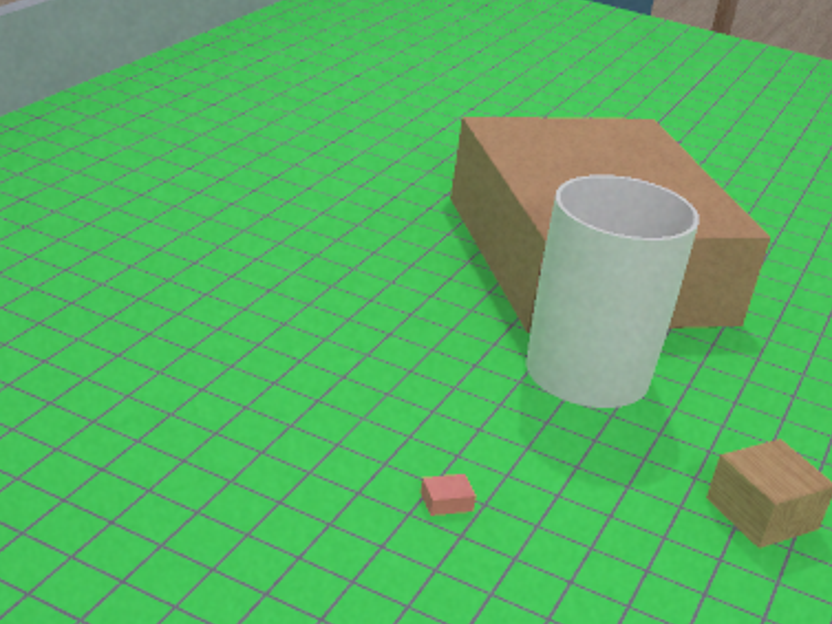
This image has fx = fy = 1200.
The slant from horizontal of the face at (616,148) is 0°.
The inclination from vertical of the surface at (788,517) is 0°.
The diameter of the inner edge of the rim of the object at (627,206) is 99 mm.
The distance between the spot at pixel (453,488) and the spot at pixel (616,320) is 185 mm.
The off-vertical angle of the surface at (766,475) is 89°.
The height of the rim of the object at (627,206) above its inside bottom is 143 mm.
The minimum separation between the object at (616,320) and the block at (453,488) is 146 mm.
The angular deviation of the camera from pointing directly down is 60°.
